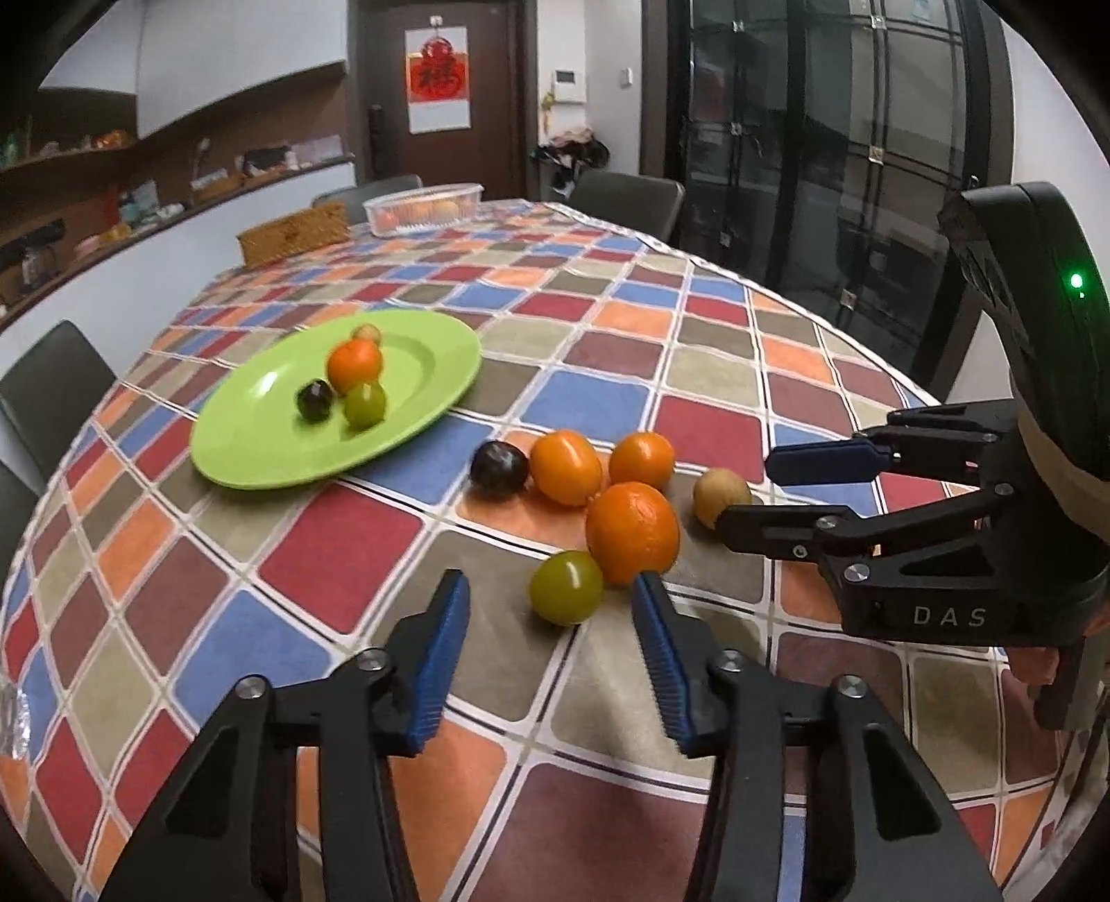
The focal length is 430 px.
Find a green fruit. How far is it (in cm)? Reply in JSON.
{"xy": [566, 587], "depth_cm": 14.3}
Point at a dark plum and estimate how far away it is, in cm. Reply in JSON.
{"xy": [498, 469], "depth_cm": 19.2}
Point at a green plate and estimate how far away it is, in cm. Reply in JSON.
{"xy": [431, 361], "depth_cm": 28.7}
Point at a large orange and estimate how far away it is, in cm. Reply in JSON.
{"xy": [632, 533], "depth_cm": 14.8}
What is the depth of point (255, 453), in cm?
22.0
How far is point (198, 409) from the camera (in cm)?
28.0
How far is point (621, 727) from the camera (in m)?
0.125
